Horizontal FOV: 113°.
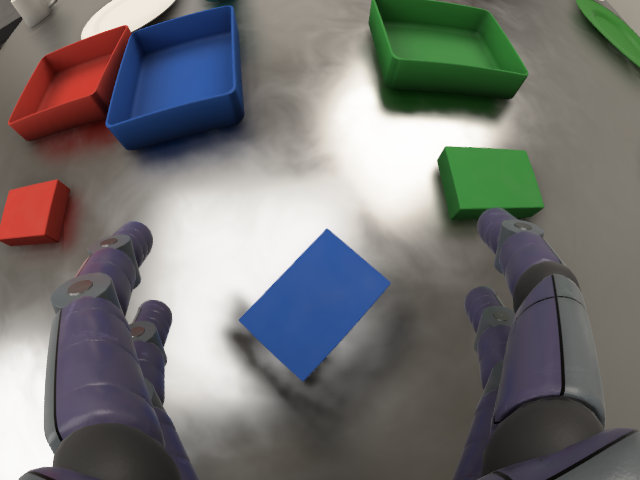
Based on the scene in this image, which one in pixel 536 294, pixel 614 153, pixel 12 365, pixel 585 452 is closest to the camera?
pixel 585 452

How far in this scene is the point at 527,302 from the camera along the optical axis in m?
0.070

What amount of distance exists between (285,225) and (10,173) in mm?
384

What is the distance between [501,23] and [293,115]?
377 millimetres

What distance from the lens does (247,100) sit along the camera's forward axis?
0.987 feet

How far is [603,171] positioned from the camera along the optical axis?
284 millimetres

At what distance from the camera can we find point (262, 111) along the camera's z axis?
29.6cm

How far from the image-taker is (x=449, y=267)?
9.76 inches

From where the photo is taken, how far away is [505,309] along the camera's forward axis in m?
0.137

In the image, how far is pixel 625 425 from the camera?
0.629 ft

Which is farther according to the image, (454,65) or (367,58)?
(367,58)

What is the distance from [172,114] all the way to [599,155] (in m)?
0.481

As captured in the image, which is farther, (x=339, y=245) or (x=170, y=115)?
(x=170, y=115)

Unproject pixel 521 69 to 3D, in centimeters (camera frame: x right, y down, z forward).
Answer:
(22.3, -18.8, 27.7)

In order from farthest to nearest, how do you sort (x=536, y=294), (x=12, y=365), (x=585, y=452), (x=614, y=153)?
1. (x=614, y=153)
2. (x=12, y=365)
3. (x=536, y=294)
4. (x=585, y=452)

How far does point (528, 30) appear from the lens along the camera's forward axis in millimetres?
368

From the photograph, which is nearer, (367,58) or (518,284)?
(518,284)

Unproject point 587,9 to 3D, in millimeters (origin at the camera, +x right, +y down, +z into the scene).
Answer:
(586, -505, 409)

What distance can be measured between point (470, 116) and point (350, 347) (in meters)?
0.257

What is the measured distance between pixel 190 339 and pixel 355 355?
126 mm

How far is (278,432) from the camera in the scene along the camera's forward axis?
0.682ft

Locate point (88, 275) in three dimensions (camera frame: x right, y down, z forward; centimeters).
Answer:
(-7.3, 1.1, 8.4)

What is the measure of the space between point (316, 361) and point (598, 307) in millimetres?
279
